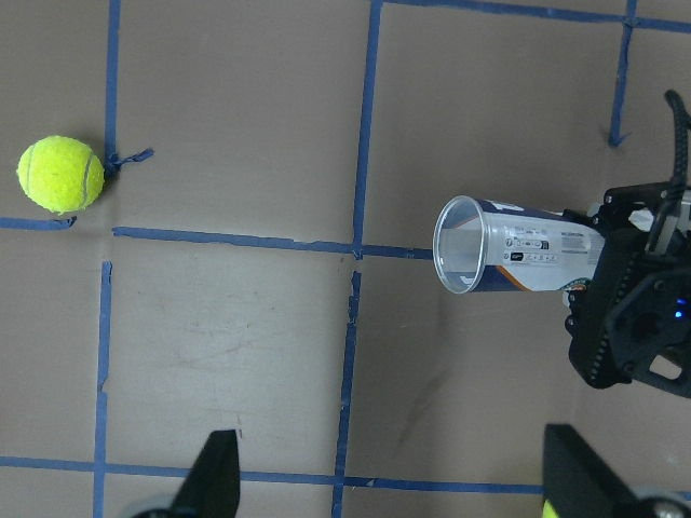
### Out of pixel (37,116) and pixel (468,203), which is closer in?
pixel (468,203)

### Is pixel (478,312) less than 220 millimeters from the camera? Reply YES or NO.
NO

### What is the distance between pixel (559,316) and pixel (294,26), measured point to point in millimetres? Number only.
385

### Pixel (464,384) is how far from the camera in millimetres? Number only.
508

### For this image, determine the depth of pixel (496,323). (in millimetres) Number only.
503

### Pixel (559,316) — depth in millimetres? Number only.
506

